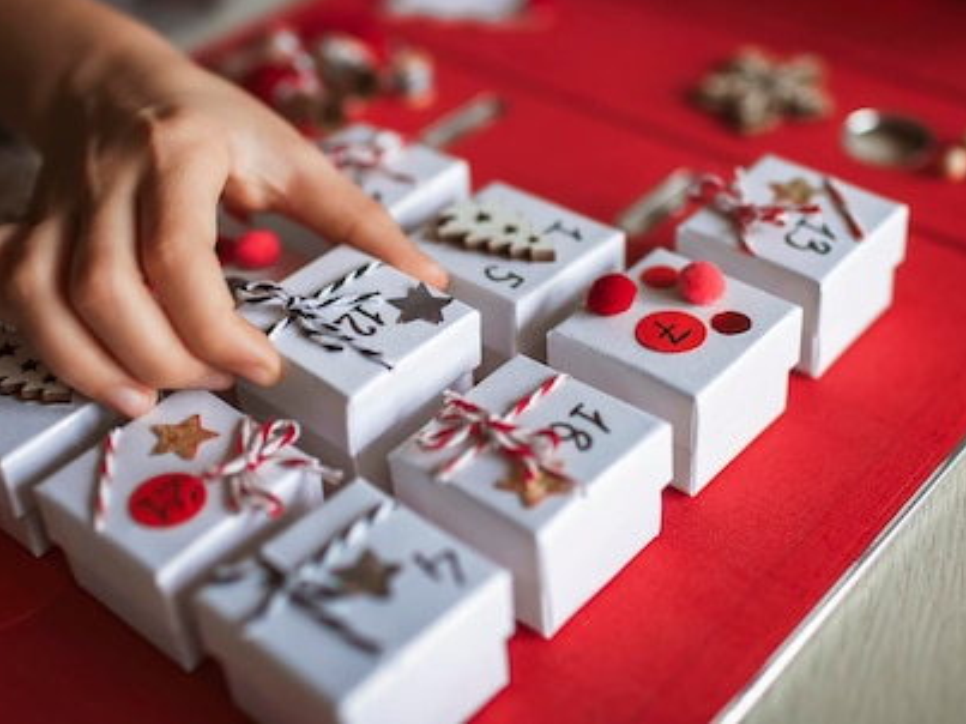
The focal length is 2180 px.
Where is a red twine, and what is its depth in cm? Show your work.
Location: (492, 435)
Opposite edges: (423, 430), (559, 439)
Span in pixels = √((559 − 423)² + (439 − 430)²) = 136 px
True span ≈ 3.0 cm
Distance from the camera = focal length × true span ÷ span in pixels = 2180 × 3.0 ÷ 136 = 48.1 cm
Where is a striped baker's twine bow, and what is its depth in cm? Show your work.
Location: (317, 583)
Opposite edges: (245, 624), (394, 507)
Span in pixels = √((394 − 245)² + (624 − 507)²) = 189 px
True span ≈ 3.9 cm
Distance from the camera = focal length × true span ÷ span in pixels = 2180 × 3.9 ÷ 189 = 45.0 cm
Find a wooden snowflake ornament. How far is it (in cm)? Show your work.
Location: (763, 92)
Opposite edges: (691, 97), (825, 89)
Span in pixels = √((825 − 691)² + (97 − 89)²) = 134 px
True span ≈ 4.0 cm
Distance from the camera = focal length × true span ÷ span in pixels = 2180 × 4.0 ÷ 134 = 65.1 cm
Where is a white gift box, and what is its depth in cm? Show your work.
Location: (173, 509)
Opposite edges: (77, 578), (293, 430)
Span in pixels = √((293 − 77)² + (578 − 430)²) = 262 px
True span ≈ 5.7 cm
Distance from the camera = focal length × true span ÷ span in pixels = 2180 × 5.7 ÷ 262 = 47.4 cm
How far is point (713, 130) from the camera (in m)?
0.649
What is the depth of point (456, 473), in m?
0.471
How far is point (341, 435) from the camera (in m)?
0.491
